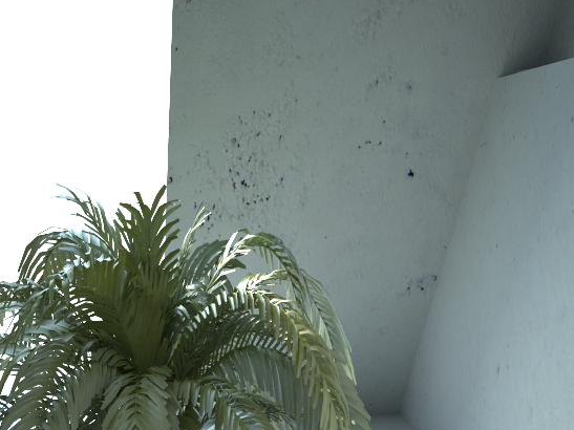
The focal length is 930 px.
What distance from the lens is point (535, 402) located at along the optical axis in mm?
2391

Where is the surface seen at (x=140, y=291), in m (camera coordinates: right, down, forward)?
(-0.29, 0.15, 1.85)

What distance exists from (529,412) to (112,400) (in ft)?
3.85

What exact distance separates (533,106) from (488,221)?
432mm

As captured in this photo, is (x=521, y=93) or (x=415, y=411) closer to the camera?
(x=521, y=93)

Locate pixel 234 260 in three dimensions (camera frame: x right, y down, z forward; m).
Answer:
(-0.12, 0.10, 2.09)

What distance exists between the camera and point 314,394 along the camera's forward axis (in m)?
1.77

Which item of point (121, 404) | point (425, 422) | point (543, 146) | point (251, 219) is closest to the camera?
point (121, 404)

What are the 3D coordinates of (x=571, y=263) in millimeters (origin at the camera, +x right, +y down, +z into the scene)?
(692, 117, 2214)

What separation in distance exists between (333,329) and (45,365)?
30.5 inches

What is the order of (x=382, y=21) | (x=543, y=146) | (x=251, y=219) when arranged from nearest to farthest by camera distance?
1. (x=543, y=146)
2. (x=382, y=21)
3. (x=251, y=219)

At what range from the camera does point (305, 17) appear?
252cm

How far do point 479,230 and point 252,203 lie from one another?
0.70 m

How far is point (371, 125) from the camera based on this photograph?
2763mm

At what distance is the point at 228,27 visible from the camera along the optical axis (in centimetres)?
252

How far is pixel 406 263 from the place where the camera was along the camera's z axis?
10.3ft

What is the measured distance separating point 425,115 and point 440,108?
5 centimetres

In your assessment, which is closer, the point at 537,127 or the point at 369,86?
the point at 537,127

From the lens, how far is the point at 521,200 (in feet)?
8.28

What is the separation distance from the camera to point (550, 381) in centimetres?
231

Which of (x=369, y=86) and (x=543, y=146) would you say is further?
(x=369, y=86)

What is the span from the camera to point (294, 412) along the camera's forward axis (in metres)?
1.77

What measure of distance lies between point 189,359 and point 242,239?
284mm
